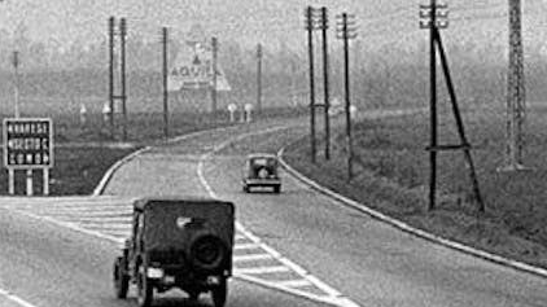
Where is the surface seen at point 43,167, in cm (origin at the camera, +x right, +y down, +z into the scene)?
(-957, 59, 7561)

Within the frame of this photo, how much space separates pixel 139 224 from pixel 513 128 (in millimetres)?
45964

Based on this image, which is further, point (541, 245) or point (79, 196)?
point (79, 196)

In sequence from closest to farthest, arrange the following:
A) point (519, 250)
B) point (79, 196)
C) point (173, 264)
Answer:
point (173, 264), point (519, 250), point (79, 196)

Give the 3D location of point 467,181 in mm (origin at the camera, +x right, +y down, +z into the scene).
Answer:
(8101, 1195, 76594)

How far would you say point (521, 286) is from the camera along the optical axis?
3853 centimetres

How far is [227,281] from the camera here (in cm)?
3634

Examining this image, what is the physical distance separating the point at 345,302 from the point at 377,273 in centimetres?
627

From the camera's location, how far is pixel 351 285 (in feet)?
128

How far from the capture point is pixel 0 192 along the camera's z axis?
7654 cm

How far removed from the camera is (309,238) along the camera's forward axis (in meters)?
52.7

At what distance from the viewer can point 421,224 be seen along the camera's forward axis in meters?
57.8

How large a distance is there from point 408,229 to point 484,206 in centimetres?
632

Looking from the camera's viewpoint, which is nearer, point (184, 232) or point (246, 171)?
point (184, 232)

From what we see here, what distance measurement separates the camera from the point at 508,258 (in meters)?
45.2

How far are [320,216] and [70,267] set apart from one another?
65.0 feet

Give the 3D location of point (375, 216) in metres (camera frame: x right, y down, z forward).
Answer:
(3.44, 2.15, 61.80)

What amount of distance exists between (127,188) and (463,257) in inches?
1364

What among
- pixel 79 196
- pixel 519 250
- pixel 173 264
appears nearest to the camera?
pixel 173 264

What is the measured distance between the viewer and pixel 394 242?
169ft

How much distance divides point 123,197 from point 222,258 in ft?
129

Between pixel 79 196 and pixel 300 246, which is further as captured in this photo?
pixel 79 196

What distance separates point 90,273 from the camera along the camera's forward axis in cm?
4217
